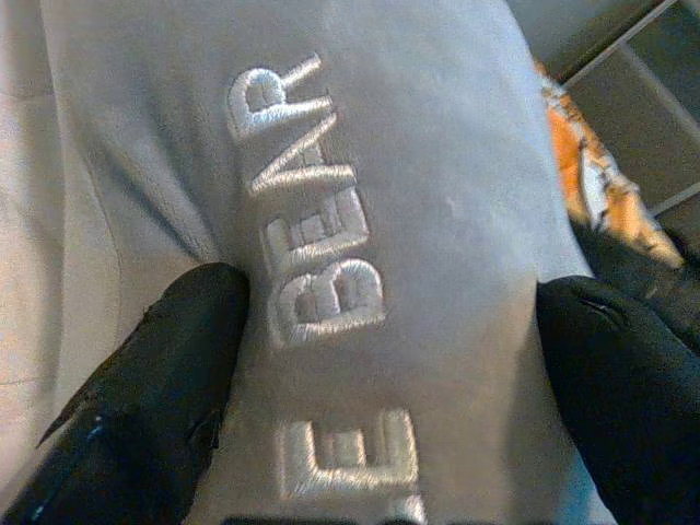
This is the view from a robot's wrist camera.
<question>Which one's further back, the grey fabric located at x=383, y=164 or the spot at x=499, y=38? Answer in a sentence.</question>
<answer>It would be the spot at x=499, y=38.</answer>
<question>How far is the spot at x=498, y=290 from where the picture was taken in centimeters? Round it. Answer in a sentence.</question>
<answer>Its depth is about 9 centimeters.</answer>
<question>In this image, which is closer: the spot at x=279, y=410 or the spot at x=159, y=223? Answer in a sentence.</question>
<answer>The spot at x=279, y=410 is closer.</answer>
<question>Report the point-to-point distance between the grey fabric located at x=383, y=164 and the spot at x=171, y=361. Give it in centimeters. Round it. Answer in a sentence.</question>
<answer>The distance is about 5 centimeters.</answer>
